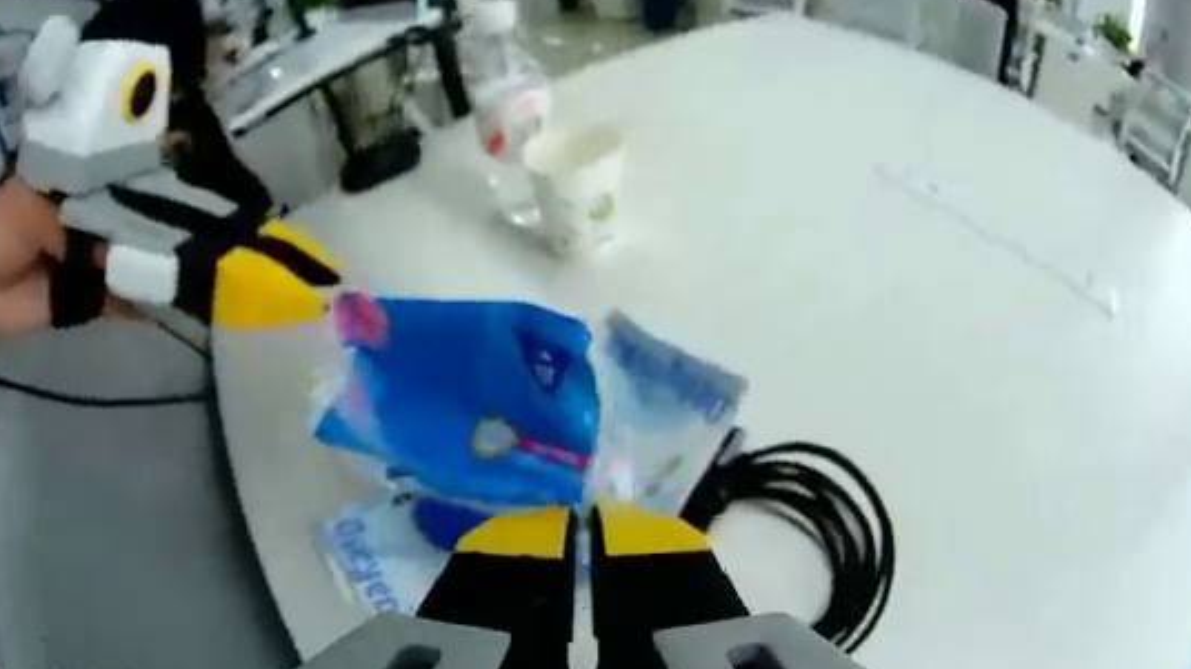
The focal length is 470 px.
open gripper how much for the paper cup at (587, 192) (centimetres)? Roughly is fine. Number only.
5
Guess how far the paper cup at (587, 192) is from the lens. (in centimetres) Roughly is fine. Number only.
29
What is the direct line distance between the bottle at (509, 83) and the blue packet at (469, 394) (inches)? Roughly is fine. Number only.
9
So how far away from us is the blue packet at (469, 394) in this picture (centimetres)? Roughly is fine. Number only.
14
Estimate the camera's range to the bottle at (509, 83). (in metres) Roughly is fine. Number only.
0.29
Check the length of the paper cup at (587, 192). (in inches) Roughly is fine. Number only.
3
